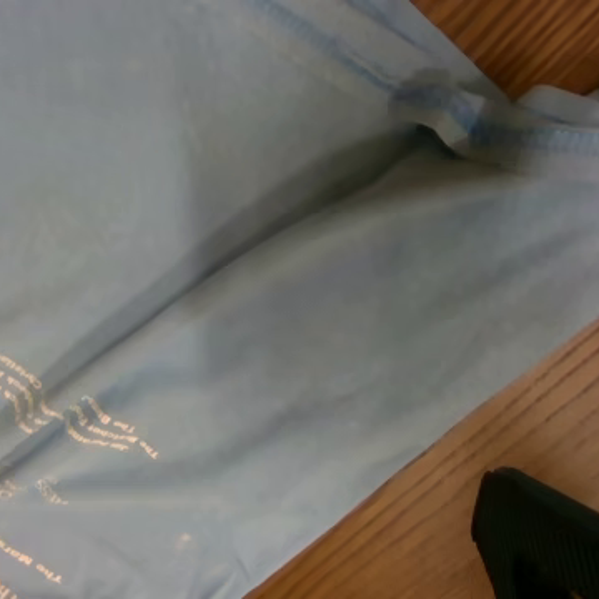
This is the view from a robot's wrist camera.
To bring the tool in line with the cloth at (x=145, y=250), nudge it left.
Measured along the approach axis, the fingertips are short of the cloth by six inches.
